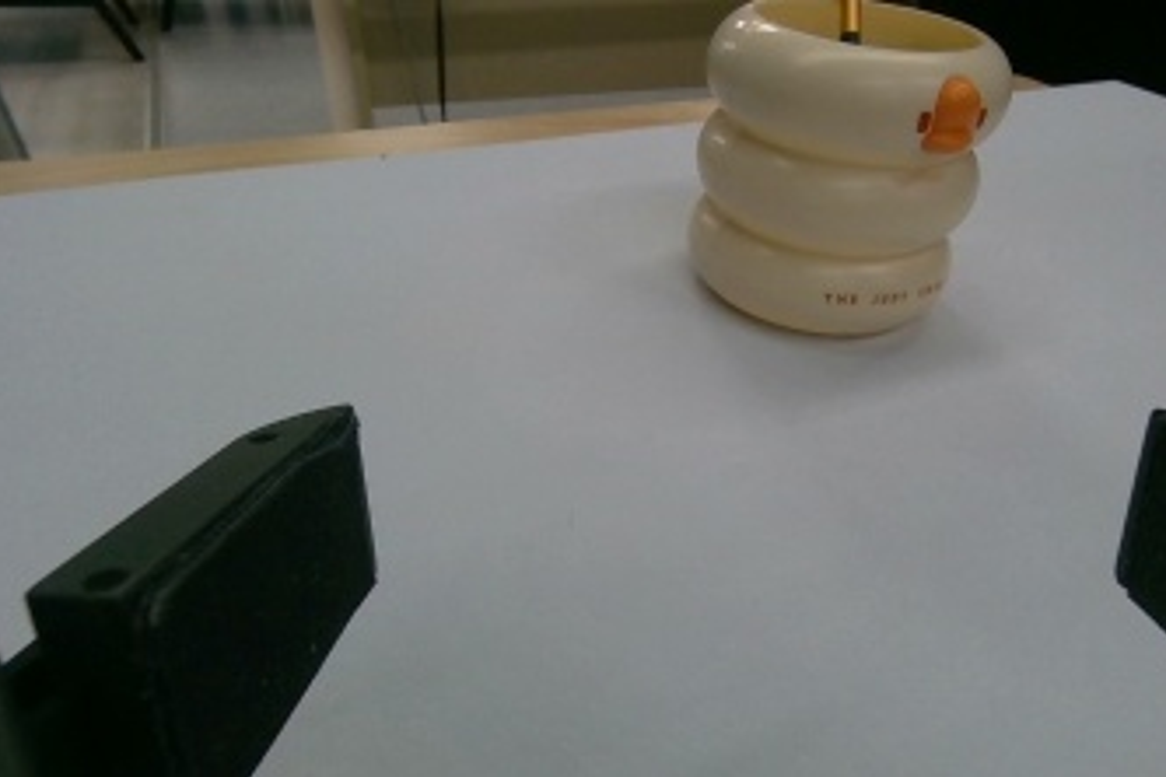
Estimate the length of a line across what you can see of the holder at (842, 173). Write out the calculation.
Physical size ≈ 9.7 cm
Edge pixels: (697, 143), (974, 189)
Size in the image = sqrt((974 - 697)^2 + (189 - 143)^2) = 281 px
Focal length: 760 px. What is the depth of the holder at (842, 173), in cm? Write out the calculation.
Depth = focal length * physical size / size in the image = 760 * 9.7 / 281 = 26.2 cm
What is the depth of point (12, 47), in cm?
246.3
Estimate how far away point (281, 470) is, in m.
0.075
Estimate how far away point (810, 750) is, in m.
0.158
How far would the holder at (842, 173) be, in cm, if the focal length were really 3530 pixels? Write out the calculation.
Depth = focal length * physical size / size in the image = 3530 * 9.7 / 281 = 121.9 cm
